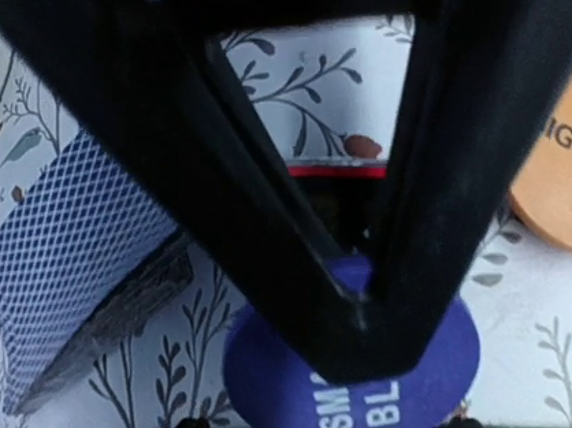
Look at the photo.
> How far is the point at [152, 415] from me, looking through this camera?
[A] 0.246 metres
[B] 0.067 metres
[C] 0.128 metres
C
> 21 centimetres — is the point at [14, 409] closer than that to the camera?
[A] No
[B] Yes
B
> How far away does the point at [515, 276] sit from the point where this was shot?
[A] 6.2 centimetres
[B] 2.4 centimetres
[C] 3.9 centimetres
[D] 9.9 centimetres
D
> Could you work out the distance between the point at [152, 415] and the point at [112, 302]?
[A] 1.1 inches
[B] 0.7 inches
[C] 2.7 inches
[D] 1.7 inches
D
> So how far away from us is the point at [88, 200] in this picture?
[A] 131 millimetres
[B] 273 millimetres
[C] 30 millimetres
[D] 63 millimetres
A
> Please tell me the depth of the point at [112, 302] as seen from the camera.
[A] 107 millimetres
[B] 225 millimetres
A
